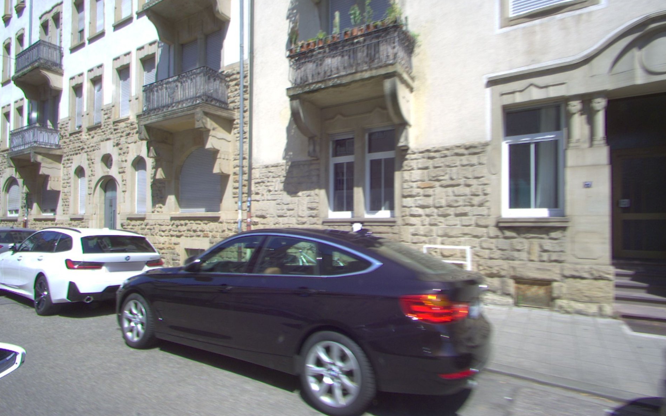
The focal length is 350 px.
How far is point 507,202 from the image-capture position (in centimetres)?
674

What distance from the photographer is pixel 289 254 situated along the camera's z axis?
3.85 m

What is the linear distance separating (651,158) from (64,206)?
20.3 m

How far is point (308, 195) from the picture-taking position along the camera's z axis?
28.6 ft

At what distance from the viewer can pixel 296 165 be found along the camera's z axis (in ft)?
29.4

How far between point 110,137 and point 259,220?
8.50 m

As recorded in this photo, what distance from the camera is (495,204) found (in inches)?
258

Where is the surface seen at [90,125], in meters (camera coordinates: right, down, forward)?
(-10.24, -3.34, 14.64)

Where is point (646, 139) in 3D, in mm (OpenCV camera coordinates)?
(6303, -1325, 7005)

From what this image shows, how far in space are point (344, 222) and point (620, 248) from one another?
18.9 ft

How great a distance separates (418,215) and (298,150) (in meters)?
3.55

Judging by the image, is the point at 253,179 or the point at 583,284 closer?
the point at 583,284

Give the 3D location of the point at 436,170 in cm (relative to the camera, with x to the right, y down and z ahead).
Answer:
(212, -75, 711)

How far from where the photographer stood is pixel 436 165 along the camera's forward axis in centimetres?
711

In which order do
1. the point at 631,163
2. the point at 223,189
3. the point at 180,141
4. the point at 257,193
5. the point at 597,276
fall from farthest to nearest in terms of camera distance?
the point at 180,141, the point at 223,189, the point at 257,193, the point at 631,163, the point at 597,276

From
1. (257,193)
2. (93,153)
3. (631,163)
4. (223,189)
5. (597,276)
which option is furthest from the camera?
(93,153)

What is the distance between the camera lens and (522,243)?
248 inches

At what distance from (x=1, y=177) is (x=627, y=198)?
91.5ft

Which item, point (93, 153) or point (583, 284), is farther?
point (93, 153)

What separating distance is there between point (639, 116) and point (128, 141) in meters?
15.1

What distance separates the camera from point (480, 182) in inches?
264

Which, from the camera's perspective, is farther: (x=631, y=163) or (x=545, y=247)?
(x=631, y=163)

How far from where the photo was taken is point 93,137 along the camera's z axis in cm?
1446
